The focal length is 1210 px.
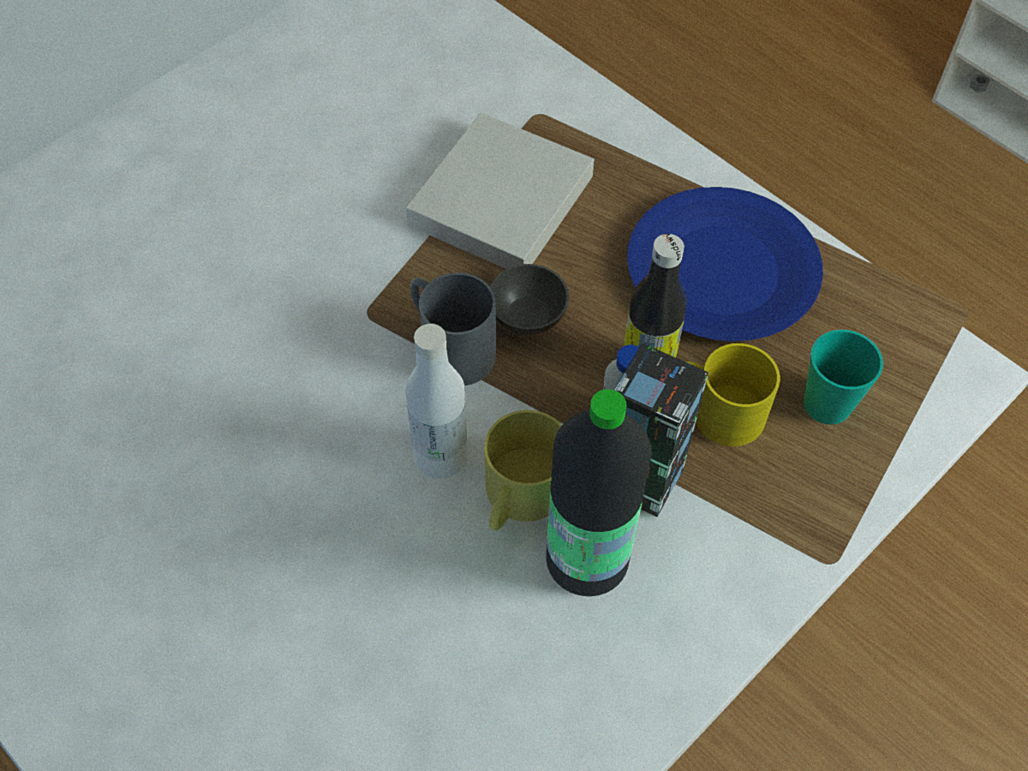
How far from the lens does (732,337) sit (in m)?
1.409

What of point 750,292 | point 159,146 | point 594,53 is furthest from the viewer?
point 594,53

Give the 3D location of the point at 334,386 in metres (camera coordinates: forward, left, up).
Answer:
(1.396, 0.206, -0.001)

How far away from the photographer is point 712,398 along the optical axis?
4.268 feet

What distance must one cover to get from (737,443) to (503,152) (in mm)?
486

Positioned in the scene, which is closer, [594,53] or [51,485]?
[51,485]

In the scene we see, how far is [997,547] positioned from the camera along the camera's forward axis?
7.538ft

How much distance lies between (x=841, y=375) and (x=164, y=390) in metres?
0.773

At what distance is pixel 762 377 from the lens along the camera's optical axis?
1348 mm

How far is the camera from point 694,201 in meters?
1.525

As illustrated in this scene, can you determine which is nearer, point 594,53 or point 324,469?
point 324,469

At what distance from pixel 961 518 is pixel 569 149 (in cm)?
124.2

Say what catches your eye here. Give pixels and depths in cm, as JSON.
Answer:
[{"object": "box", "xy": [500, 193], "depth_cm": 150.6}, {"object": "bowl", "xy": [529, 298], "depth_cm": 145.8}]

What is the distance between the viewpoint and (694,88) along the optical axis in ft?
9.650

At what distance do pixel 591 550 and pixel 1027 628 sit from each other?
4.547 feet

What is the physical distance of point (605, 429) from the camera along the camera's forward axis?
1027 mm

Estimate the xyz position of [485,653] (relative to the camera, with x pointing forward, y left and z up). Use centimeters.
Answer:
(122.8, 2.9, -27.0)

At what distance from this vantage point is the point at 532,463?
4.396 ft
